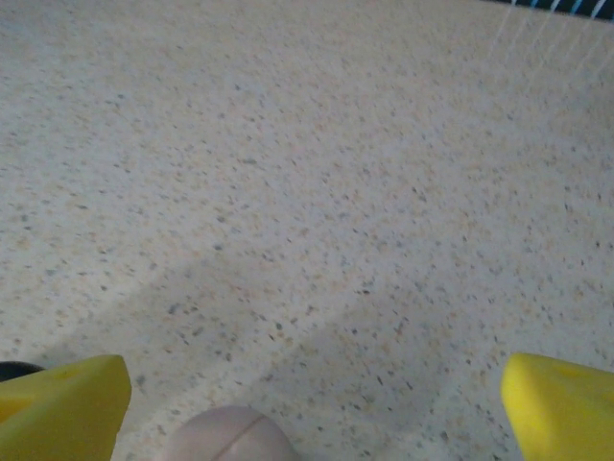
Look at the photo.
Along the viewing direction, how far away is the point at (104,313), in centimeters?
about 16.3 cm
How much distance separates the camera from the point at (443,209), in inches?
about 8.1 in
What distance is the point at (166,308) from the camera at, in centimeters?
about 16.6 cm
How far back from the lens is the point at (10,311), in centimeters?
about 16.2 cm
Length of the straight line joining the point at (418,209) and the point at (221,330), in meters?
about 0.121 m
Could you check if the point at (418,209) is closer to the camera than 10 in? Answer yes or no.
yes
